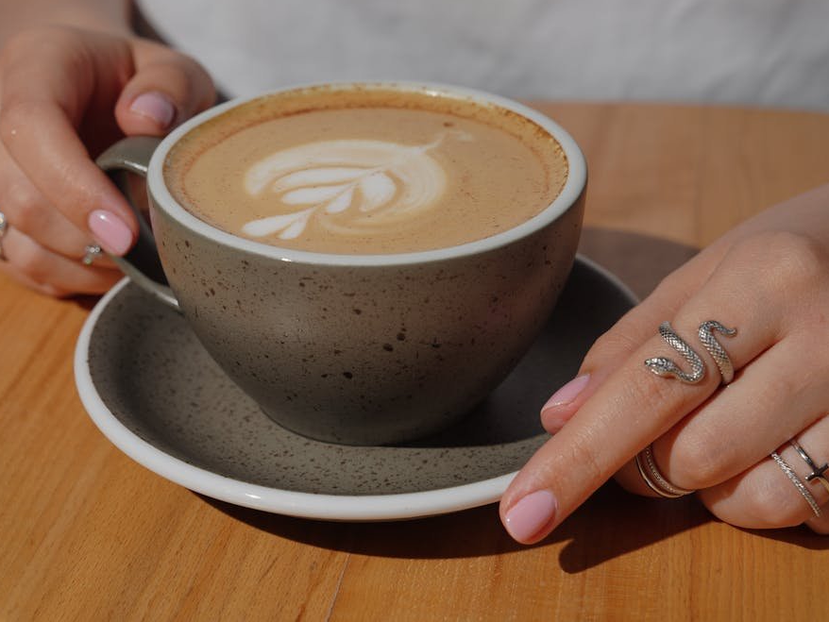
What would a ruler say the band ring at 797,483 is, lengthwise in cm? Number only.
1.9
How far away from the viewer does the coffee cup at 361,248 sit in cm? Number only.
35.4
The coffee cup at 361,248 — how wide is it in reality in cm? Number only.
11.7
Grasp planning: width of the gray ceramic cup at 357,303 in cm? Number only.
10.7
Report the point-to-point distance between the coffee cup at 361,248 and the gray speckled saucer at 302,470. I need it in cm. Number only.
6.1
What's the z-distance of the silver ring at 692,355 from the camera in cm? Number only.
33.7
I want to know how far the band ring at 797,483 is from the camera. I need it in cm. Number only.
34.0
